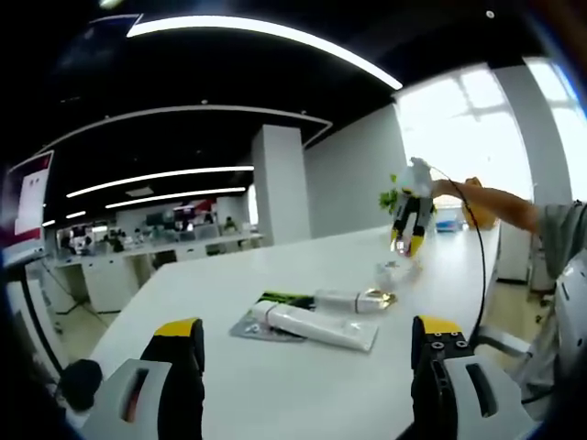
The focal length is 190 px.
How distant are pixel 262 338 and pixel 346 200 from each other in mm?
3228

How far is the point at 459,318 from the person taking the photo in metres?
0.188

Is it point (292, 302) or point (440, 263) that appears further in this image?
point (440, 263)

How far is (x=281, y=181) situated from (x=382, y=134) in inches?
67.42

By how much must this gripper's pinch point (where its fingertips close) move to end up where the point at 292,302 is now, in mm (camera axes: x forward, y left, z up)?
(227, 18, -85)

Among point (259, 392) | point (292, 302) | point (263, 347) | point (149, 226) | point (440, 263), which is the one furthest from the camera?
point (149, 226)

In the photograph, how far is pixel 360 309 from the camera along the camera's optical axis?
0.281m

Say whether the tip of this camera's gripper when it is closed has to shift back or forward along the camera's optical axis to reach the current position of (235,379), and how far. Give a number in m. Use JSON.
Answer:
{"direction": "forward", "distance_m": 0.030}

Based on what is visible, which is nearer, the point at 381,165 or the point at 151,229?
the point at 381,165

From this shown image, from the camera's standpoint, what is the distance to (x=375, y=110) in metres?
2.403

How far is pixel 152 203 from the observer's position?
4302mm

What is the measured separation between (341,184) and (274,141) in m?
1.371

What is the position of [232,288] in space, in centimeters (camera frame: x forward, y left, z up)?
(46.4, 18.2, -14.6)

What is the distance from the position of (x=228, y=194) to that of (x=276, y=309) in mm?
5372

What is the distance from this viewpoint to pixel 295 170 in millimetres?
3046

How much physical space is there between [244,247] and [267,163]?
97.77 inches

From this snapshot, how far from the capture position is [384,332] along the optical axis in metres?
0.218

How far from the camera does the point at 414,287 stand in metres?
0.339

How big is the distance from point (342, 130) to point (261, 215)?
81.43 inches

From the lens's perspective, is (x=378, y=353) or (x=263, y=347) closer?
(x=378, y=353)

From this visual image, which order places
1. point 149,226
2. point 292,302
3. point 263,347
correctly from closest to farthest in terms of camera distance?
point 263,347
point 292,302
point 149,226

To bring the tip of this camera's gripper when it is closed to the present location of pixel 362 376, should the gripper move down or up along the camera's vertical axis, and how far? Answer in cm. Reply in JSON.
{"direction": "down", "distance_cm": 9.4}

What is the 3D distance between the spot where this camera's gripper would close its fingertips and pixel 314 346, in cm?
13.0

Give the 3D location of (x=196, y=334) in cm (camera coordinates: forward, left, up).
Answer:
(8.4, 5.8, -5.6)

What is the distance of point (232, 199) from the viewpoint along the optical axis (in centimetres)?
514.9

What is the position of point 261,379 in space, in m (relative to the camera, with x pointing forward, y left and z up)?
(0.156, 0.043, -0.155)

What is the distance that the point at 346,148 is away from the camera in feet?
10.148
